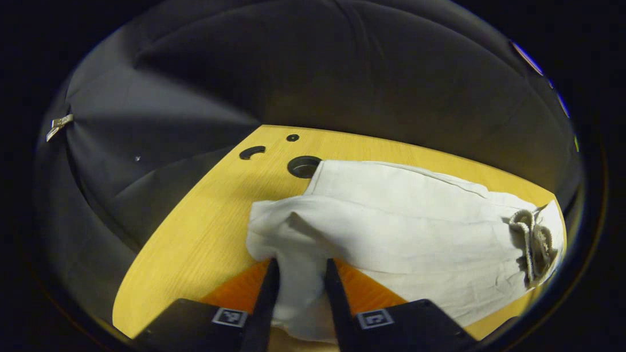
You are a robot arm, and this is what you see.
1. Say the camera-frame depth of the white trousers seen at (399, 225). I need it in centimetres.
15.5 centimetres
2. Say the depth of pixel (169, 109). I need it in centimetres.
27.2 centimetres
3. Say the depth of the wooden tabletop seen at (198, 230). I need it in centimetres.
15.9 centimetres
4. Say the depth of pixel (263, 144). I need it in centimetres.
31.5 centimetres
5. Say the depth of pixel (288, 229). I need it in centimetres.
14.4 centimetres
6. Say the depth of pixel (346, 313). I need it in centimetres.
6.2 centimetres
